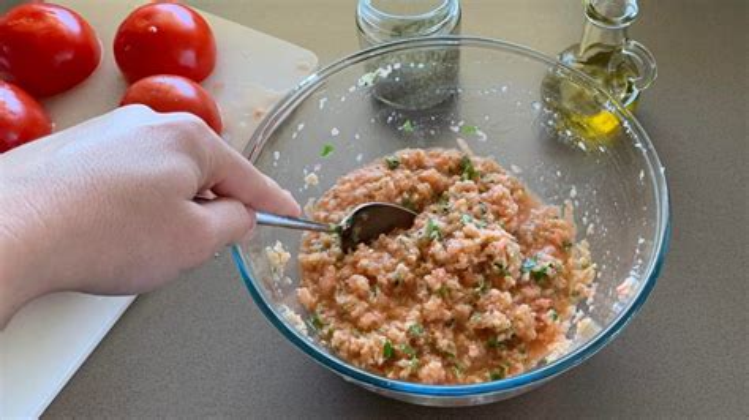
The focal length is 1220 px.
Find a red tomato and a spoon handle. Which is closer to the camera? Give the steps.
Red tomato: pixel (174, 98), depth ≈ 83.2 cm
Spoon handle: pixel (293, 223), depth ≈ 70.0 cm
Comparison: 70.0 < 83.2
Closer to the camera: spoon handle
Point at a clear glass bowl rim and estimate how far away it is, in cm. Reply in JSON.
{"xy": [496, 384], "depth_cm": 63.7}
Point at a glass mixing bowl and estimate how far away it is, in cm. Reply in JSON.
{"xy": [492, 125], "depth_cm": 82.7}
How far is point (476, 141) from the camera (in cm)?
82.9
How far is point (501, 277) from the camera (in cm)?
72.8
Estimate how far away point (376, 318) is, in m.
0.719
